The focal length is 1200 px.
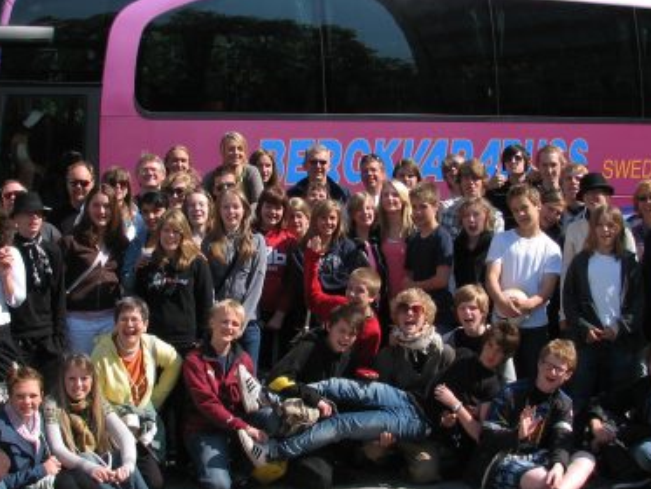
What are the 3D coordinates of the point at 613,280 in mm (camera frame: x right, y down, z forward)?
(1789, 223, 7517)

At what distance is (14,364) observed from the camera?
672cm

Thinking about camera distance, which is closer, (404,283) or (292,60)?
(404,283)

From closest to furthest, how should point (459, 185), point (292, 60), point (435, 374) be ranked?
point (435, 374)
point (459, 185)
point (292, 60)

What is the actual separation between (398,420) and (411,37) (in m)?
5.28

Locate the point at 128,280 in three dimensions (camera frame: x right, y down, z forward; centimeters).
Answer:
(-121, 22, 730)

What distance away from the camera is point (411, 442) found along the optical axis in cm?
706

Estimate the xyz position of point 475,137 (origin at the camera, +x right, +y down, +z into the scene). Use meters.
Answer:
(1.43, -1.03, 11.53)

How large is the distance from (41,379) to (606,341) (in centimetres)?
349

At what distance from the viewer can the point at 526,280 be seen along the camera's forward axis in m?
7.63

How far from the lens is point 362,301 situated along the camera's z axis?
7.27 m

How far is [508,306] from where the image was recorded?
24.8ft

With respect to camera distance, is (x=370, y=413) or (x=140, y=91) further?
(x=140, y=91)

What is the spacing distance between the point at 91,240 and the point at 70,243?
0.13 meters

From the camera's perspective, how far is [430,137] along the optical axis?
37.0 feet

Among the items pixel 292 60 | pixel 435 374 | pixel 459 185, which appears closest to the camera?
pixel 435 374

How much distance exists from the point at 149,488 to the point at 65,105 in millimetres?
4048

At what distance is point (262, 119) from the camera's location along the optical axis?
10404mm

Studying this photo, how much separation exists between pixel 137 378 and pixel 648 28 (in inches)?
325

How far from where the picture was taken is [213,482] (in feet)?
21.9

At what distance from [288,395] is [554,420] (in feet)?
5.07

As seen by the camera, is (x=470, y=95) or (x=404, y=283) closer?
(x=404, y=283)

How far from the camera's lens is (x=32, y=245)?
22.9 feet
